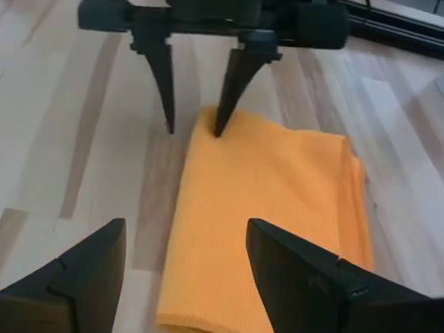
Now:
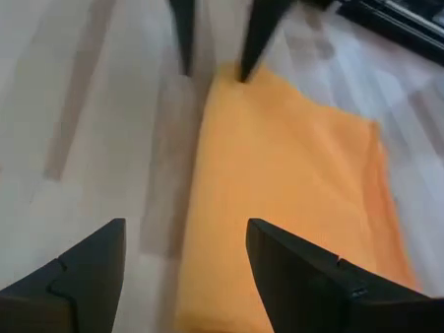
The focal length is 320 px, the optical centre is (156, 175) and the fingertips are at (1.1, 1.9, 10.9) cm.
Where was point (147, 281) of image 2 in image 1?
[138, 289]
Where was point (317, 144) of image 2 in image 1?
[290, 164]
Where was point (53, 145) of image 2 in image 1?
[66, 192]
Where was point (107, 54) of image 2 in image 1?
[107, 111]
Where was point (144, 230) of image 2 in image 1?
[136, 246]
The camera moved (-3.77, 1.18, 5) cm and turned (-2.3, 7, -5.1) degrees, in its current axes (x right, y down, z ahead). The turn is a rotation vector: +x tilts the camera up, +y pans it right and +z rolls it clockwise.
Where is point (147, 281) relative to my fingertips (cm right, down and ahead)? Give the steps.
In image 1: (138, 289)
Lens distortion: small
Without the rotation = (138, 289) rotated by (2.3, -7, 5.1) degrees = (89, 273)
Disparity in x = 89 - 147 = -58 px
Pixels from centre = 89 - 156 = -67 px
Depth = (focal length · move right - pixels from centre · move ahead) / disparity = (320 · (-3.77) - (-67) · 5) / (-58) = (-1206.4 - (-335)) / (-58) = -871.4 / (-58) = 15.0 cm
Right of the camera = (x - centre x) · depth / focal length = (147 - 156) · 15.0 / 320 = -0.4 cm
Down from the camera = (y - centre y) · depth / focal length = (281 - 175) · 15.0 / 320 = 5.0 cm
Offset = (right, down, depth) - fingertips = (-0.4, 5.0, 15.0) - (1.1, 1.9, 10.9) = (-1.5, 3.1, 4.1) cm
Would closing now pinch that exact spot? no
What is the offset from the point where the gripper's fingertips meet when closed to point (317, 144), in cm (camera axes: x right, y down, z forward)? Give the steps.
In image 1: (290, 164)
Lens distortion: small
Without the rotation = (290, 164) rotated by (2.3, -7, 5.1) degrees = (247, 162)
Disparity in x = 247 - 317 = -70 px
Pixels from centre = 247 - 156 = 91 px
Depth = (focal length · move right - pixels from centre · move ahead) / disparity = (320 · (-3.77) - 91 · 5) / (-70) = (-1206.4 - 455) / (-70) = -1661.4 / (-70) = 23.7 cm
Right of the camera = (x - centre x) · depth / focal length = (317 - 156) · 23.7 / 320 = 11.9 cm
Down from the camera = (y - centre y) · depth / focal length = (144 - 175) · 23.7 / 320 = -2.3 cm
Offset = (right, down, depth) - fingertips = (11.9, -2.3, 23.7) - (1.1, 1.9, 10.9) = (10.8, -4.2, 12.8) cm
Would closing now pinch that exact spot? no
